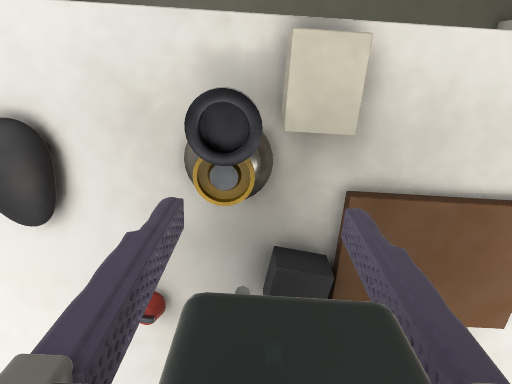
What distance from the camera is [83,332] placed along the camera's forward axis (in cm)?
8.0

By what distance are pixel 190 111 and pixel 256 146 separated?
6.4 centimetres

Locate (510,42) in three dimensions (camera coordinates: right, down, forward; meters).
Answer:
(0.256, -0.151, 0.331)

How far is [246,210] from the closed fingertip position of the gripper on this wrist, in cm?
23.5

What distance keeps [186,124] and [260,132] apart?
64mm

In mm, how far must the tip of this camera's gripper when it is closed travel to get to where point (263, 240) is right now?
254

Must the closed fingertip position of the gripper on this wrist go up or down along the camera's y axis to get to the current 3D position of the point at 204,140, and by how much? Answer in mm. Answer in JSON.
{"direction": "up", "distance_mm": 60}

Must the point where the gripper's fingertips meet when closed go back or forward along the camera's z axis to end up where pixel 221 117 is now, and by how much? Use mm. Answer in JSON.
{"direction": "forward", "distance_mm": 125}

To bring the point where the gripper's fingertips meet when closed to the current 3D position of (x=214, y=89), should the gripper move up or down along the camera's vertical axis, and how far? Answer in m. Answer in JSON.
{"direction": "up", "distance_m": 0.098}

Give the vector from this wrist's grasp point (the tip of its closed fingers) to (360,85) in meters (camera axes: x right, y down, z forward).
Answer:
(0.091, -0.110, 0.132)

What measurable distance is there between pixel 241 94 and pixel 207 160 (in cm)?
6.5

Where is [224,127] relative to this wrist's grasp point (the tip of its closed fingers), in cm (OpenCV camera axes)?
(-3.2, -7.1, 12.9)

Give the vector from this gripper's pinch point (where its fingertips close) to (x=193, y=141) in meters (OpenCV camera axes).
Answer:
(-0.059, -0.057, 0.120)

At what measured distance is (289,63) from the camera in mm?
297

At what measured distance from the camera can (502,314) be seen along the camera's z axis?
0.434 metres

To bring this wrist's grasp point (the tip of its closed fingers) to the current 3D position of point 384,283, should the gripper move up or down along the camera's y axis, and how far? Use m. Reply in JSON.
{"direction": "down", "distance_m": 0.018}

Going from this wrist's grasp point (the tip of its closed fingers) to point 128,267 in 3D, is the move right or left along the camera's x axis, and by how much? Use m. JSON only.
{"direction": "left", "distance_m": 0.045}

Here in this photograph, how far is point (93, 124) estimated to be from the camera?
364mm

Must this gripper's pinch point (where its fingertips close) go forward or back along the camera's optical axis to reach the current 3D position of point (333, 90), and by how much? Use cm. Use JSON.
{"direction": "forward", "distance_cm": 13.3}

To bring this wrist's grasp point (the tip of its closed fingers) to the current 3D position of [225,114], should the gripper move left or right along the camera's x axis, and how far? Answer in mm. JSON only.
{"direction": "left", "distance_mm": 31}
